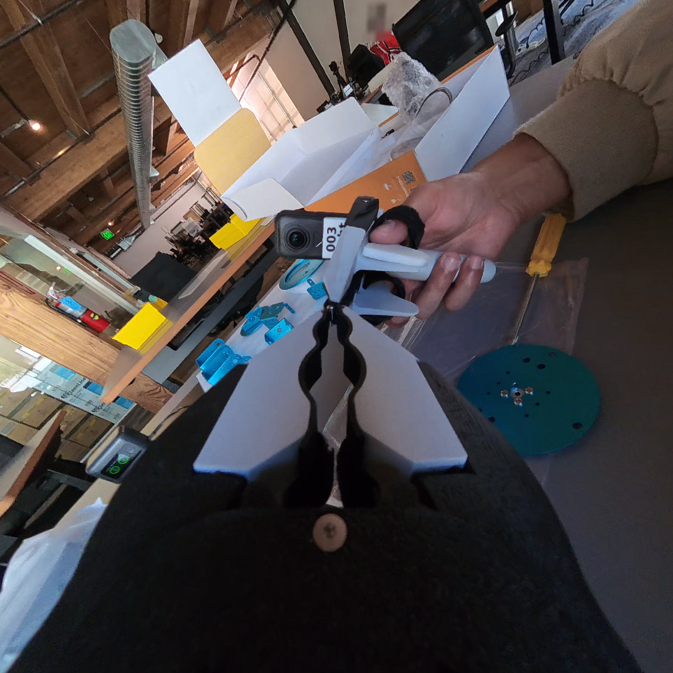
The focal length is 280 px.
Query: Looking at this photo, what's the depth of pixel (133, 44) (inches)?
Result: 122.9
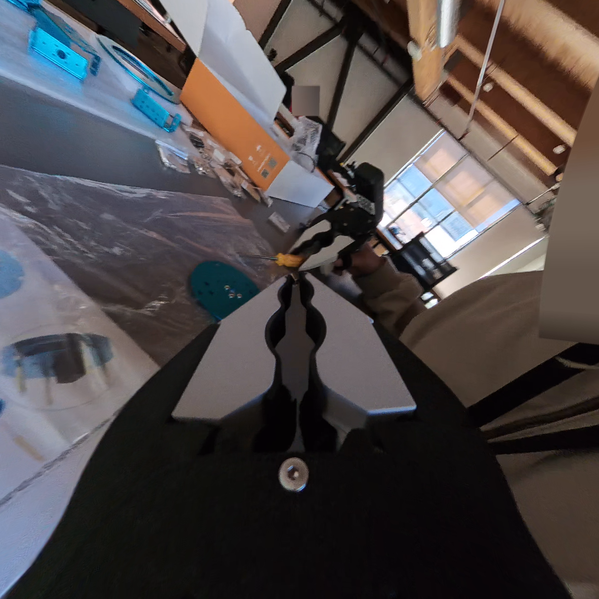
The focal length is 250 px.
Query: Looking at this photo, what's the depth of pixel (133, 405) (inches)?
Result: 2.6
